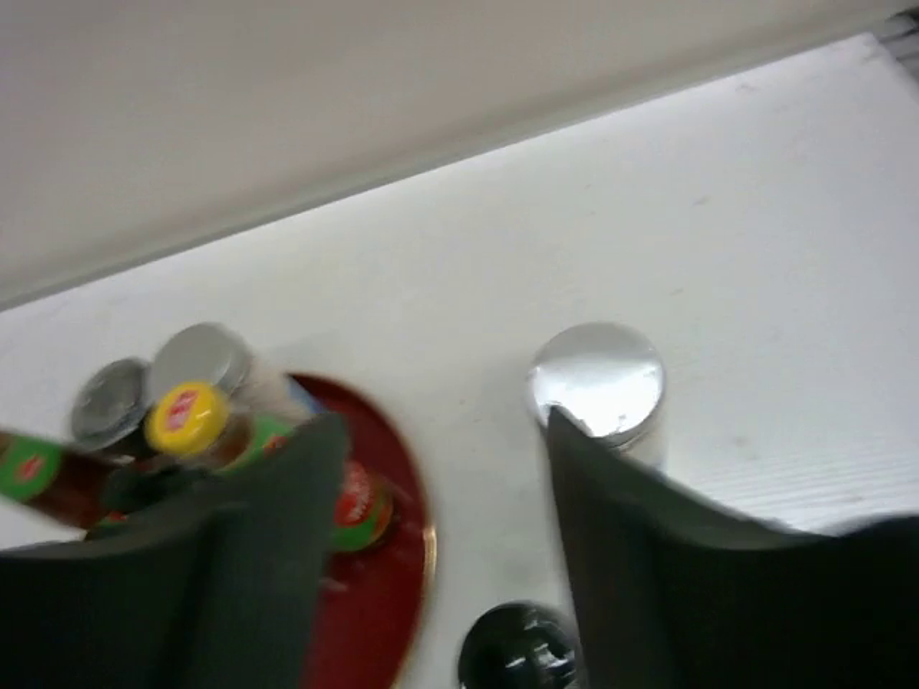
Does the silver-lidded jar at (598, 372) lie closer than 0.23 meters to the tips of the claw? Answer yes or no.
Yes.
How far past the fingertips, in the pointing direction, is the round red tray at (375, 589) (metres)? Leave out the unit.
0.038
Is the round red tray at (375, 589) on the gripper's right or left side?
left
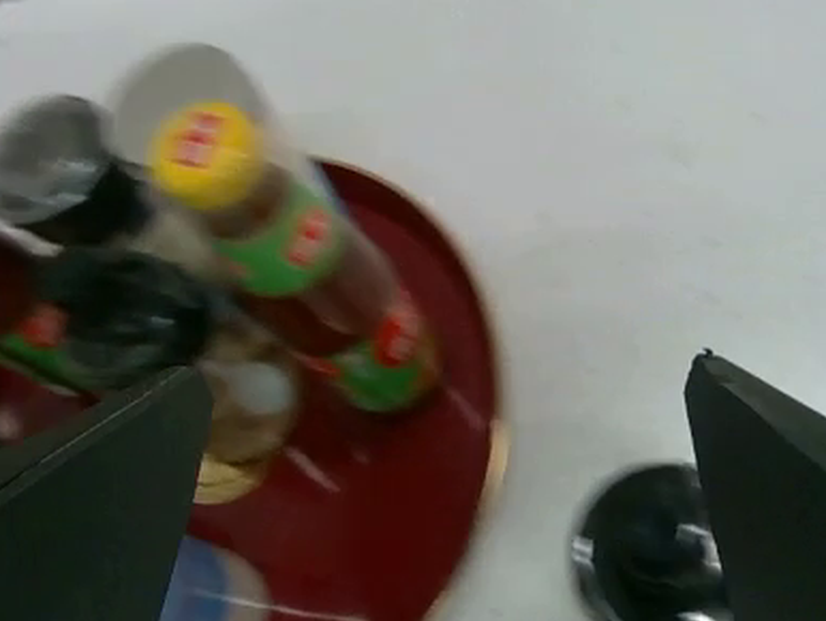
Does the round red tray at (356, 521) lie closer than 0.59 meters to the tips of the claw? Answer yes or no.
Yes.
